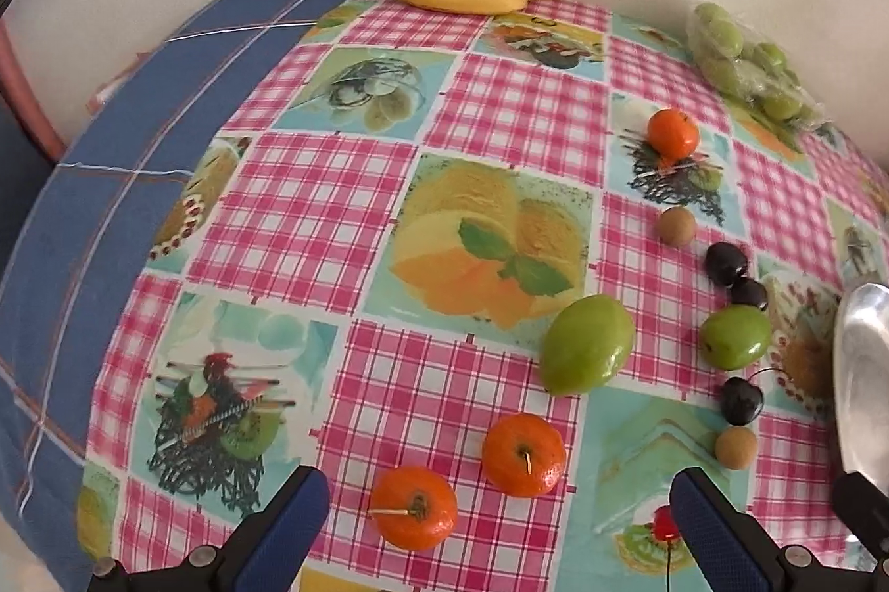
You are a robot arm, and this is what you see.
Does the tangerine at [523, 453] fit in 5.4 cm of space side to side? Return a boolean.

true

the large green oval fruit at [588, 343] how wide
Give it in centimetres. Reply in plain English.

The estimated width of the large green oval fruit at [588, 343] is 5.2 cm.

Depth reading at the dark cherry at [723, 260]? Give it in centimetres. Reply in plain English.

The dark cherry at [723, 260] sits 22.2 cm from the camera.

